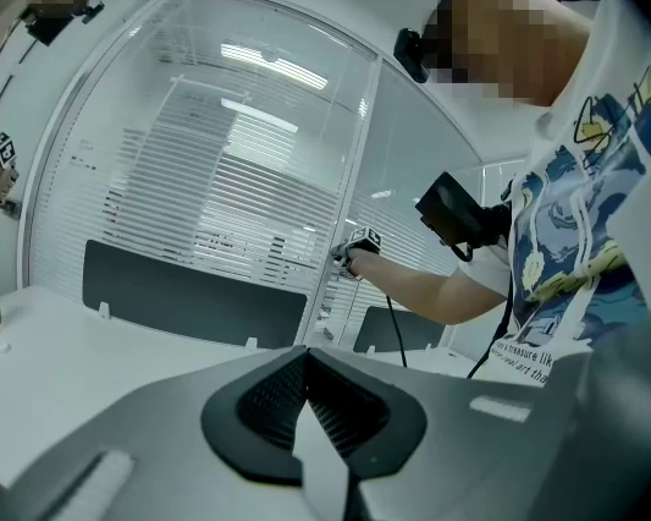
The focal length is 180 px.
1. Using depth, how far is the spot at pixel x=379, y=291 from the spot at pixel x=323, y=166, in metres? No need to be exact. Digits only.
0.58
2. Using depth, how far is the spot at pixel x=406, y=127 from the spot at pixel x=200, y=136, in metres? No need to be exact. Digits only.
0.98
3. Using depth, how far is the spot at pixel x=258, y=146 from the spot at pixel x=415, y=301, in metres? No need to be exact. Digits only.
0.66
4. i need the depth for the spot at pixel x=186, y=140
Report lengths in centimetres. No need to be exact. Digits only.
43
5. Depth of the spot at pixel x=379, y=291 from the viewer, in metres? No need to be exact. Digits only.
0.83
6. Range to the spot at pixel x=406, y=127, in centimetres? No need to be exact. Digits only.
84
